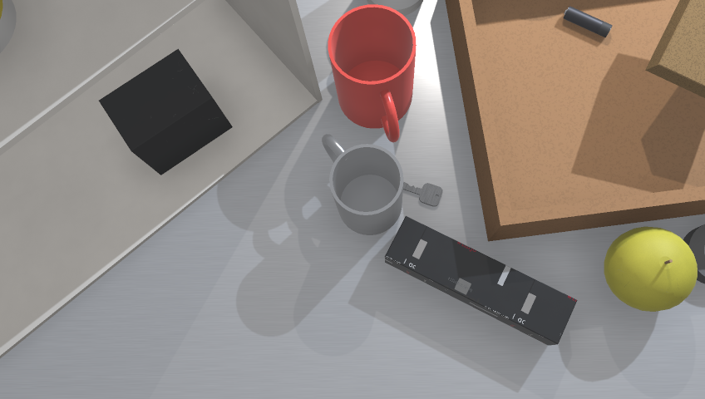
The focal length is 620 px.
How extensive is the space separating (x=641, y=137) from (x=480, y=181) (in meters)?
0.176

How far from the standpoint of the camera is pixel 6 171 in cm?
66.9

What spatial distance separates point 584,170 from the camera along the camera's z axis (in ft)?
2.075

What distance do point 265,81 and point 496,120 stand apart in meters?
0.253

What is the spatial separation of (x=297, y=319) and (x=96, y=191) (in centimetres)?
25.5

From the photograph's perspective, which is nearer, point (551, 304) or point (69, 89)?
point (69, 89)

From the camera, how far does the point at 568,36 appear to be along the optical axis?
2.203 feet

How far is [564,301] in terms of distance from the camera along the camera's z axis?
0.567 meters

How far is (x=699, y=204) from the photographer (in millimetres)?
566

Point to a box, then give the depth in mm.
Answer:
(480,282), 576 mm

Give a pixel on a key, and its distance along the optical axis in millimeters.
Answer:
[426,193], 636 millimeters

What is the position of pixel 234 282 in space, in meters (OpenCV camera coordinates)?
(-0.121, 0.084, 0.629)

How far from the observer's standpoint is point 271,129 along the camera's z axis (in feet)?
2.172

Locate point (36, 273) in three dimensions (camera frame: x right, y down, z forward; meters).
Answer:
(-0.326, 0.077, 0.638)

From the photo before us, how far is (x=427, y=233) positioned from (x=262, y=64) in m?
0.266

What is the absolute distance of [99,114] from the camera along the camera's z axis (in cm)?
67.9

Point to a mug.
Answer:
[365, 185]

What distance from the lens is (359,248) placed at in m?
0.629

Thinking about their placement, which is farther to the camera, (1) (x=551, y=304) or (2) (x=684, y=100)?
(2) (x=684, y=100)
